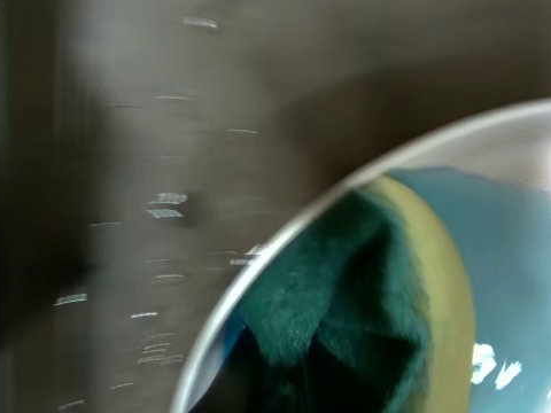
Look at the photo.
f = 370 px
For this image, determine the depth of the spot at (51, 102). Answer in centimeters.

8.2

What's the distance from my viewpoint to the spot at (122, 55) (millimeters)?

81

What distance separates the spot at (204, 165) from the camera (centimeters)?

9.1

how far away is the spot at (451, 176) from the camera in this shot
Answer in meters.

0.096

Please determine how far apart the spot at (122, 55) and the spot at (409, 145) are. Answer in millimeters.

70

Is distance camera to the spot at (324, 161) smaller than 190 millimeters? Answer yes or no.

yes

